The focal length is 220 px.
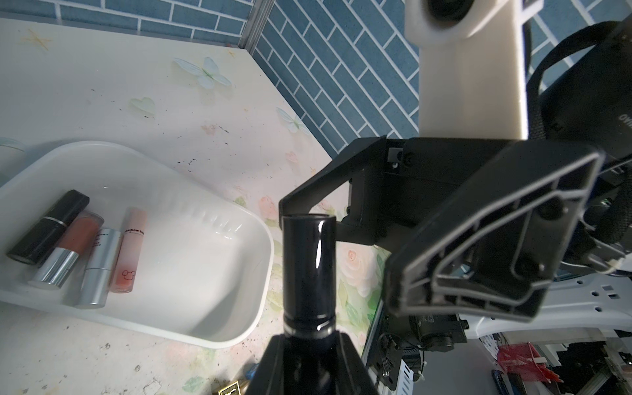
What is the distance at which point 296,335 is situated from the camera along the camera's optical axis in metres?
0.08

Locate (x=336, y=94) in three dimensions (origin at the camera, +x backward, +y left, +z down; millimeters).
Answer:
(-609, -75, -301)

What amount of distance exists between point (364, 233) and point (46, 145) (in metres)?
0.38

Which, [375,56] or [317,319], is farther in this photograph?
[375,56]

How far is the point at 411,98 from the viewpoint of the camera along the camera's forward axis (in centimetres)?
52.5

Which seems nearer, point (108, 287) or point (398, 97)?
point (108, 287)

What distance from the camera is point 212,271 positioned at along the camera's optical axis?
1.006 feet

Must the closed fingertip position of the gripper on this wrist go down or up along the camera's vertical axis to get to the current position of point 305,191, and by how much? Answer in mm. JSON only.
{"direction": "up", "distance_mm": 62}

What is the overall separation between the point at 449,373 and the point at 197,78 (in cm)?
85.6

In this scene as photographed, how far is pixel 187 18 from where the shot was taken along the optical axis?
1.630 ft

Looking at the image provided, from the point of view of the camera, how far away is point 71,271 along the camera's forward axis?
0.717 feet

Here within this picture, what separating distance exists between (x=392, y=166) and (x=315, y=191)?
1.90 inches

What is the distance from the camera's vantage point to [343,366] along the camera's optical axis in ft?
0.23

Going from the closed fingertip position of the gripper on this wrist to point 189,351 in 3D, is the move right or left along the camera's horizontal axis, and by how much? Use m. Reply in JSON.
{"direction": "left", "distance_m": 0.138}

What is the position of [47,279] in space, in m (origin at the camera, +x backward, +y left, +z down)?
(-0.202, 0.239, 0.058)

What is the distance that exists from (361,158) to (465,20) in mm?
66

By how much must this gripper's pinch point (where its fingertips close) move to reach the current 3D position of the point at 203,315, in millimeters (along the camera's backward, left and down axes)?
(-184, 132, 72)

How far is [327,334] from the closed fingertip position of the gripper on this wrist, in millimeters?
20

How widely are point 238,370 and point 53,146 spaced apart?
1.109 ft

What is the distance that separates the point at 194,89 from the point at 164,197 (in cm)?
26.2

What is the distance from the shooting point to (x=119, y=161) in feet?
0.86

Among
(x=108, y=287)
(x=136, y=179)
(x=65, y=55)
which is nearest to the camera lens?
(x=108, y=287)

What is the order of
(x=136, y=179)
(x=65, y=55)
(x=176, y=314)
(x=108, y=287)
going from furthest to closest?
(x=65, y=55), (x=136, y=179), (x=176, y=314), (x=108, y=287)

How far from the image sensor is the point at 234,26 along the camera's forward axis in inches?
23.44

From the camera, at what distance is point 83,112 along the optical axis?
30.4 cm

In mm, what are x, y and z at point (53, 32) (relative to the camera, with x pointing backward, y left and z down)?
(-330, 378, -251)

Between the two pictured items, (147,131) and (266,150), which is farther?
(266,150)
